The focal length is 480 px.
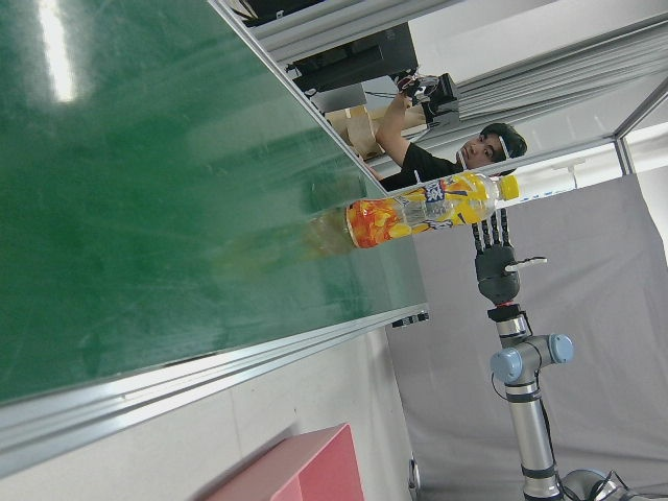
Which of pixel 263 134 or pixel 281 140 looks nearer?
pixel 263 134

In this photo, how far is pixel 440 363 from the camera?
167.6 cm

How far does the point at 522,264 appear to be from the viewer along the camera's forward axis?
1.289 meters

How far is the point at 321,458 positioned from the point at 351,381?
41.2 cm

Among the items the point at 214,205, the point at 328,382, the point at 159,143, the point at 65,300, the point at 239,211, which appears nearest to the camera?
the point at 65,300

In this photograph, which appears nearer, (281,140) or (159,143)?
(159,143)

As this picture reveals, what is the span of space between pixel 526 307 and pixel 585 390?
31.6cm

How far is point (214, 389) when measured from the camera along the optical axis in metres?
0.244

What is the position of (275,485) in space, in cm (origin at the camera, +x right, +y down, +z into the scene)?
(-6.6, 25.7, 52.4)

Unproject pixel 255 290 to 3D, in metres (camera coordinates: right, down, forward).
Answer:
(-0.053, 0.027, 0.318)

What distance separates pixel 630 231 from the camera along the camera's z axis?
155.0 cm

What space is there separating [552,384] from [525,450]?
49.4cm

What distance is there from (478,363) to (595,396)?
370mm

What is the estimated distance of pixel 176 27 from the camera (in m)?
0.292

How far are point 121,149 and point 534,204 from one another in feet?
5.358

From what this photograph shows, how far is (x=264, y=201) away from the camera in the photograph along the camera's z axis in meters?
0.369

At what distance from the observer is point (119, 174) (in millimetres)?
209

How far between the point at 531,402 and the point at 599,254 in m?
0.670

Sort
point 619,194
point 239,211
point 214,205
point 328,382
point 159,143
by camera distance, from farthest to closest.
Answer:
point 619,194, point 328,382, point 239,211, point 214,205, point 159,143

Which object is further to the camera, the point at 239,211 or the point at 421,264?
the point at 421,264

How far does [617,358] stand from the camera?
153.1 centimetres

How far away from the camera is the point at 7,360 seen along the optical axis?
14.5 cm

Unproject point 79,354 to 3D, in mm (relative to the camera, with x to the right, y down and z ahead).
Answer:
(-90, 37, 169)
